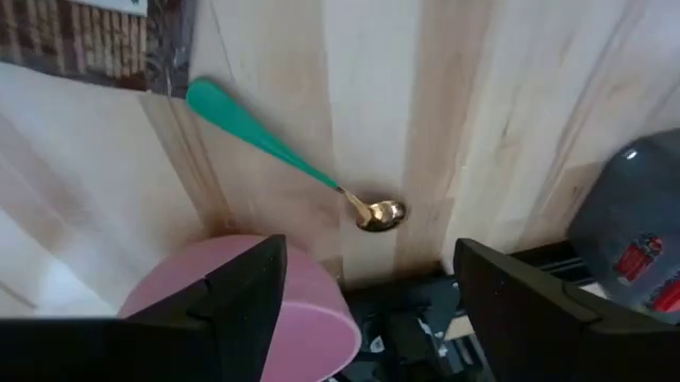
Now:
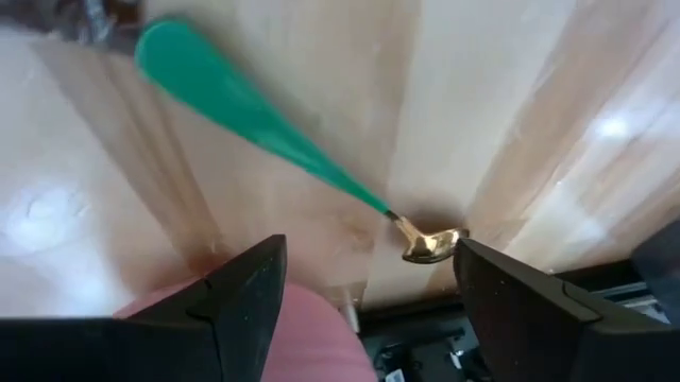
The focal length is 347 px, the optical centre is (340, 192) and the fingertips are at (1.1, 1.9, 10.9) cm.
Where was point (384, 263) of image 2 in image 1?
[350, 236]
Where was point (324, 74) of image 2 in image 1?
[283, 102]
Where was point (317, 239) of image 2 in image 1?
[297, 215]
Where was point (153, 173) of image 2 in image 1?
[190, 168]
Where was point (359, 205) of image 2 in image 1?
[320, 185]
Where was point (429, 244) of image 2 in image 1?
[377, 215]
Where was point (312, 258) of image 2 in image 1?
[296, 232]
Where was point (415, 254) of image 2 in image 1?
[370, 224]
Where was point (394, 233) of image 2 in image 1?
[350, 208]
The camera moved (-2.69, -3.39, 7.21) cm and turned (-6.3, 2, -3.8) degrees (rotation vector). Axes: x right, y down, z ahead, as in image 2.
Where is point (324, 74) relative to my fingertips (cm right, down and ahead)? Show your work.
Match in image 1: (283, 102)
Lens distortion: small
With the camera's turn undone = (283, 102) rotated by (6.3, -2, 3.8) degrees = (276, 55)
Shift in x = 276 - 324 = -48 px
Pixels from centre = 276 - 340 = -64 px
Depth = (focal length * move right - pixels from centre * move ahead) / shift = (347 * (-2.69) - (-64) * 7.21) / (-48) = (-933.43 - (-461.44)) / (-48) = -471.99 / (-48) = 9.8 cm
Right of the camera = (x - centre x) * depth / focal length = (324 - 340) * 9.8 / 347 = -0.5 cm
Down from the camera = (y - centre y) * depth / focal length = (74 - 192) * 9.8 / 347 = -3.3 cm
From the fingertips = (right, down, depth) - fingertips = (-0.5, -3.3, 9.8) - (1.1, 1.9, 10.9) = (-1.6, -5.2, -1.1) cm
Would the fingertips close on that exact spot? no
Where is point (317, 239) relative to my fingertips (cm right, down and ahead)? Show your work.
Match in image 1: (297, 215)
Lens distortion: small
With the camera's turn undone = (297, 215) rotated by (6.3, -2, 3.8) degrees = (285, 174)
Shift in y = 174 - 239 = -65 px
Pixels from centre = 174 - 192 = -18 px
Depth = (focal length * move down - pixels from centre * move ahead) / shift = (347 * (-3.39) - (-18) * 7.21) / (-65) = (-1176.33 - (-129.78)) / (-65) = -1046.55 / (-65) = 16.1 cm
Right of the camera = (x - centre x) * depth / focal length = (317 - 340) * 16.1 / 347 = -1.1 cm
Down from the camera = (y - centre y) * depth / focal length = (239 - 192) * 16.1 / 347 = 2.2 cm
From the fingertips = (right, down, depth) - fingertips = (-1.1, 2.2, 16.1) - (1.1, 1.9, 10.9) = (-2.2, 0.3, 5.2) cm
Would the fingertips close on that exact spot? no
